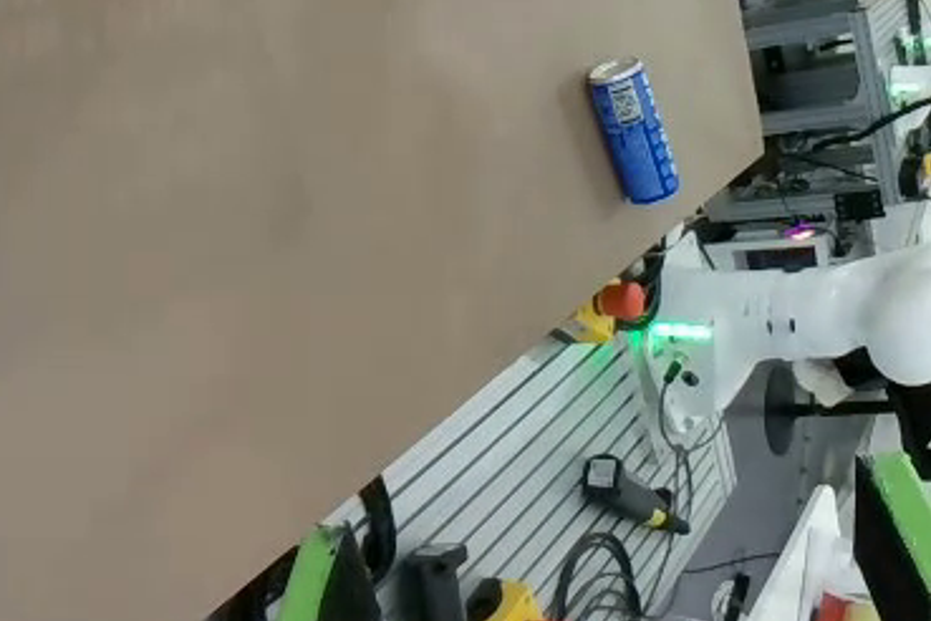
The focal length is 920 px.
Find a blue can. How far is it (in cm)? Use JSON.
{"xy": [619, 87], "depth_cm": 80.9}
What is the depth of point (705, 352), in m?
1.107
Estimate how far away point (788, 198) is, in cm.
303.7
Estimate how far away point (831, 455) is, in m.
4.235
